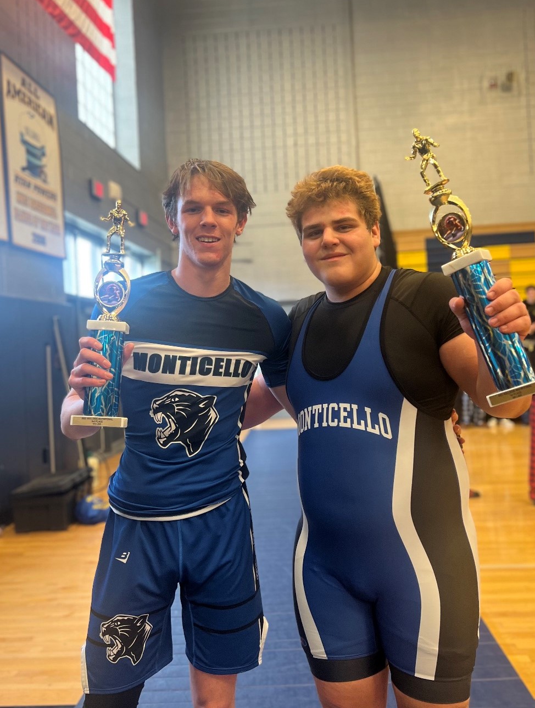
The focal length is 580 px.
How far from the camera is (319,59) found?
1065cm

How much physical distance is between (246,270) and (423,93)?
466 centimetres

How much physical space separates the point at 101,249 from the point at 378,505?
701 cm

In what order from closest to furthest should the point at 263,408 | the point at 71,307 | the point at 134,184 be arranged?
the point at 263,408 < the point at 71,307 < the point at 134,184

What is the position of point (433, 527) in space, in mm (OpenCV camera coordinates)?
(370, 386, 1296)

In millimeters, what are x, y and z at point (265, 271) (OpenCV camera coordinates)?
(-45, -1574, 10950)

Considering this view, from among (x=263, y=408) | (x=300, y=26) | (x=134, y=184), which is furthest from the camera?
(x=300, y=26)

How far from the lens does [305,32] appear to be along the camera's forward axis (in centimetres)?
1063

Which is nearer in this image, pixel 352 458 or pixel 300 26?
pixel 352 458

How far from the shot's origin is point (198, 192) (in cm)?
145

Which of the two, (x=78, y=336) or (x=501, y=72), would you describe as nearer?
(x=78, y=336)

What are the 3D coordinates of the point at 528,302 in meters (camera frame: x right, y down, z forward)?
(4.03, -0.79, 8.80)

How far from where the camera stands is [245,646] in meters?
1.50

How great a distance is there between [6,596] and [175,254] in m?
8.96

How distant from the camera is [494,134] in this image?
34.1ft

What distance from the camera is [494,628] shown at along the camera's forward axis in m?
2.78

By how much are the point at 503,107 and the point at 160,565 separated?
11160 millimetres

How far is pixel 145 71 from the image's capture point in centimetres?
988

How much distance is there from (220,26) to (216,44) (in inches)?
13.5

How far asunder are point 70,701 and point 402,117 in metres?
10.6

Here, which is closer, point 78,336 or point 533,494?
point 533,494

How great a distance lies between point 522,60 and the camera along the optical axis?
401 inches

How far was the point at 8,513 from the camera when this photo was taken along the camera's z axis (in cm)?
480
